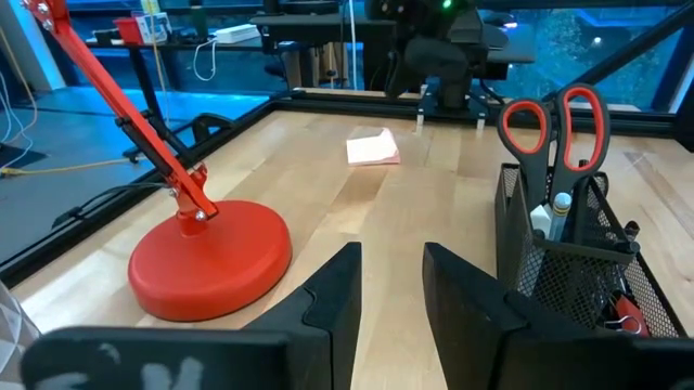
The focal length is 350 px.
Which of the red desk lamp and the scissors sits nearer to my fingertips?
The scissors
